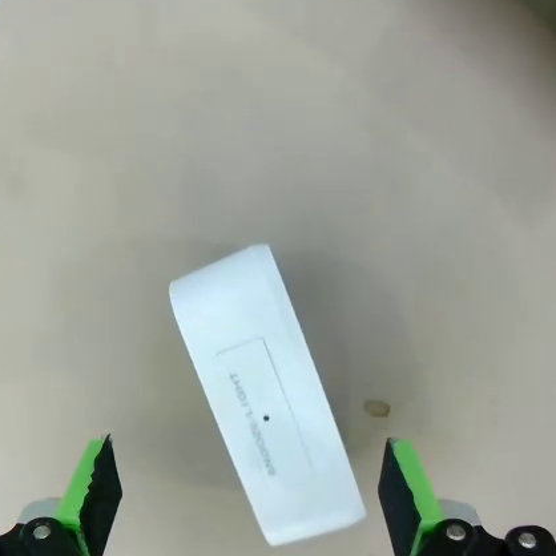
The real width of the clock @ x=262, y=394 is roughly 4.7 cm.
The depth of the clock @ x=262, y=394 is 19.5 cm.
